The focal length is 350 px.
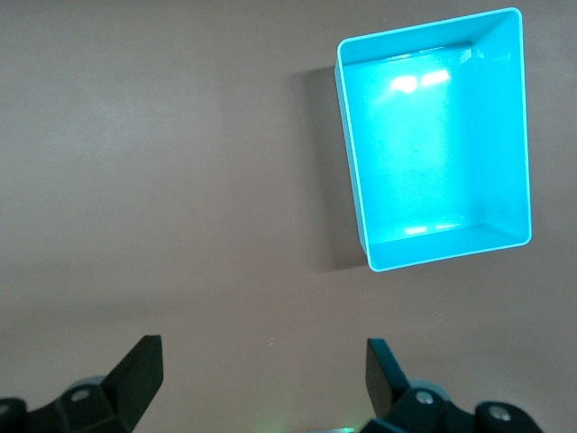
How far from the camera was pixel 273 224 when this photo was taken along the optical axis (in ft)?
1.973

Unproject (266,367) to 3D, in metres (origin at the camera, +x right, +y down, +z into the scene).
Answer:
(-0.046, 0.282, 0.655)

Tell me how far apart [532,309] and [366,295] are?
0.314 meters

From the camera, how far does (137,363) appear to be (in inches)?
4.97

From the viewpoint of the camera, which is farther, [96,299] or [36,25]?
[96,299]

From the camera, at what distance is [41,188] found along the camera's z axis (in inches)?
22.88

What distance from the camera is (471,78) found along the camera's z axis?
0.557 meters

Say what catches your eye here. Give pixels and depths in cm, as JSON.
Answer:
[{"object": "turquoise bin", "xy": [433, 135], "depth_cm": 57.7}]

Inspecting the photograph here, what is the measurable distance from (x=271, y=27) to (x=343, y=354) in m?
0.579

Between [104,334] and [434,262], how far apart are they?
2.011ft

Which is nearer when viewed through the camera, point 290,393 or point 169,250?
point 169,250

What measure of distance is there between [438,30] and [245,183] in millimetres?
362

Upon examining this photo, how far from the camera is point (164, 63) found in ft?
1.796

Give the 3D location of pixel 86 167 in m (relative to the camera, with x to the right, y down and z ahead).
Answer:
(-0.341, -0.084, 0.576)

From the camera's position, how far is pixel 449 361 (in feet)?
2.161

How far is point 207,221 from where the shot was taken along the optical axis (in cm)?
59.8

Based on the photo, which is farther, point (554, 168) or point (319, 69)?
point (554, 168)

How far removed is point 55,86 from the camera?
0.550 metres
